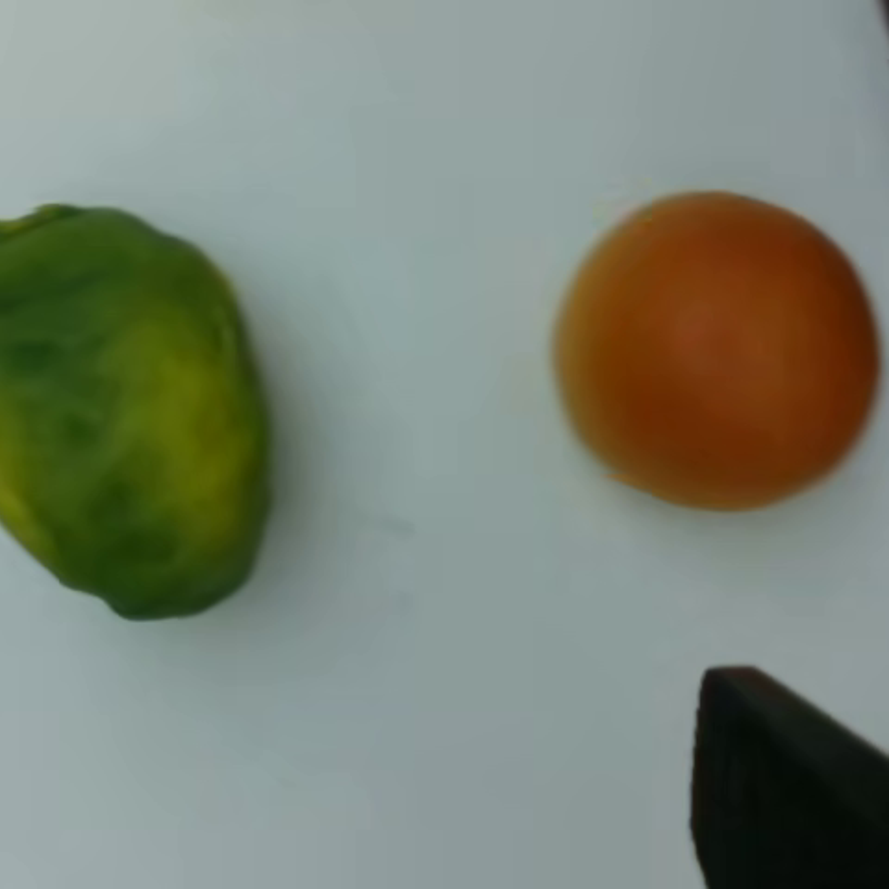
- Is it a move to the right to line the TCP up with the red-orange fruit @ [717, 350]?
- yes
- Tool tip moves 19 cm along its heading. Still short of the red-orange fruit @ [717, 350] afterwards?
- no
